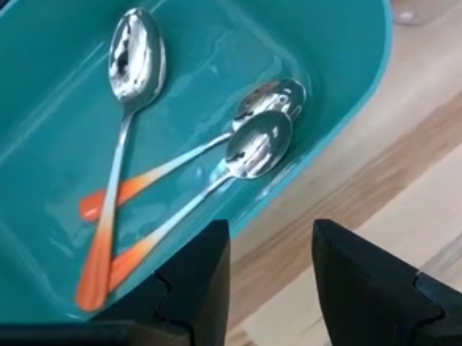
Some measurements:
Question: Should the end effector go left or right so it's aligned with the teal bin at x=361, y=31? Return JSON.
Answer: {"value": "right"}

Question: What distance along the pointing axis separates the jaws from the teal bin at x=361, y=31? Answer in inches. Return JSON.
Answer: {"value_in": 4.3}

